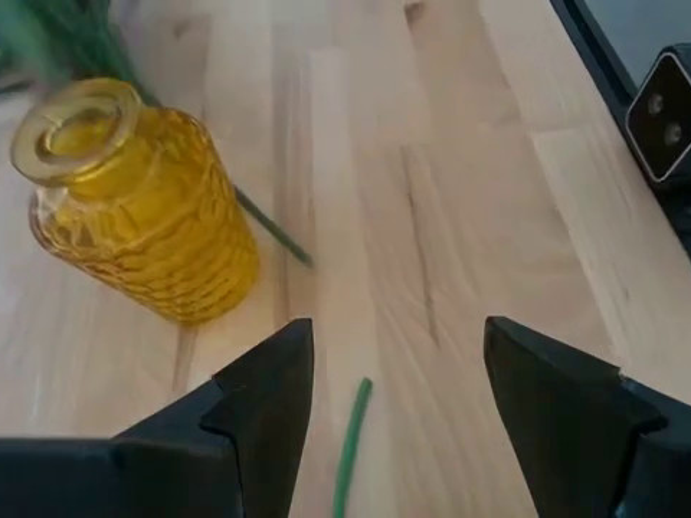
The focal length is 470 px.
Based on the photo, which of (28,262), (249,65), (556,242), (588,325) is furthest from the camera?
(249,65)

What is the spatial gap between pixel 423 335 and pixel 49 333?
18.6cm

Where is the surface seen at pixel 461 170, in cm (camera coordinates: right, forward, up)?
(6.1, 24.5, 4.7)

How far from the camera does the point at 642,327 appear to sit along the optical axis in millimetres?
188

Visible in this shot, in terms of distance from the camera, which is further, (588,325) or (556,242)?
(556,242)

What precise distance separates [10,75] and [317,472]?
383mm

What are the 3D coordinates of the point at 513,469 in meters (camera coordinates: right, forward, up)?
(0.062, 0.170, -0.078)

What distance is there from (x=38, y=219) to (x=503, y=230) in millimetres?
193

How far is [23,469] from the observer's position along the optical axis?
36 mm

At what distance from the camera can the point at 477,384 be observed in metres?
0.188

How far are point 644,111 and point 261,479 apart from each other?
0.228m

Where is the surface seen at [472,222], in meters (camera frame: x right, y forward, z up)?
(0.063, 0.228, 0.018)

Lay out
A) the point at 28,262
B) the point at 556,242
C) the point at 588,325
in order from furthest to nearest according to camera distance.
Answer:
the point at 28,262 → the point at 556,242 → the point at 588,325

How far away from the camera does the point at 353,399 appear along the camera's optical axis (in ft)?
0.634

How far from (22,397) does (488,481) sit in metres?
0.211

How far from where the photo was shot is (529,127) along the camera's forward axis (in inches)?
9.95

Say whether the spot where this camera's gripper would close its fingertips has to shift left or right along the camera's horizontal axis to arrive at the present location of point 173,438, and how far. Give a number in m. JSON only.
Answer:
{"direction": "left", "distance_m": 0.034}

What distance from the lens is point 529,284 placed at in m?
0.206

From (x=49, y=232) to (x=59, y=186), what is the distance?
2.2 cm

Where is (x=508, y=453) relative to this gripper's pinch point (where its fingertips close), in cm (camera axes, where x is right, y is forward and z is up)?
(4.9, 6.4, -5.3)

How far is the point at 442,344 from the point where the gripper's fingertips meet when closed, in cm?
9.6

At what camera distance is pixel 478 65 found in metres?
0.284

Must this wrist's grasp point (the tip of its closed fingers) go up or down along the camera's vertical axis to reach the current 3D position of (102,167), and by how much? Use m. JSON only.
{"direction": "up", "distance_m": 0.049}

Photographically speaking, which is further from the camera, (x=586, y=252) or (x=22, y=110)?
(x=22, y=110)

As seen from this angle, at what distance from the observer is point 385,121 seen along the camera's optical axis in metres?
0.272

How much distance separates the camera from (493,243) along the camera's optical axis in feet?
0.721

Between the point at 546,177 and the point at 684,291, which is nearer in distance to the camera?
the point at 684,291
